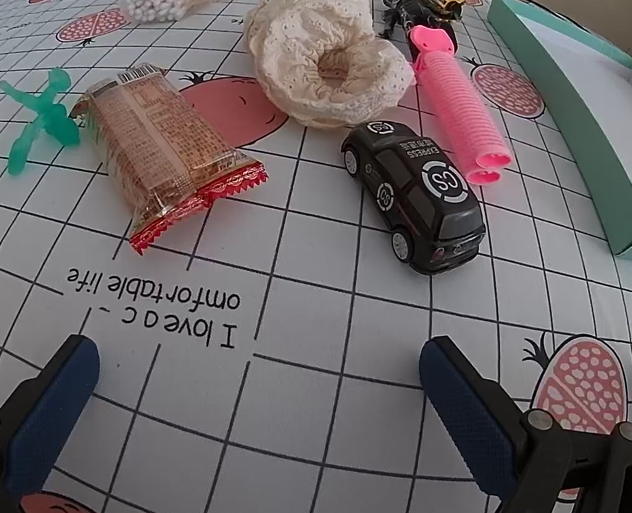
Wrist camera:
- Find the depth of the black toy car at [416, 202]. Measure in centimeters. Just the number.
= 12.1
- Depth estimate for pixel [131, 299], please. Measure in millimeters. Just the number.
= 110
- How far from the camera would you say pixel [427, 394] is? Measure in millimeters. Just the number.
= 104
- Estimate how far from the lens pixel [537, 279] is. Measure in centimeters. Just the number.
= 13.8
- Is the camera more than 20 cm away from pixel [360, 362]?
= No.
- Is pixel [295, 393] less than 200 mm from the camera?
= Yes.
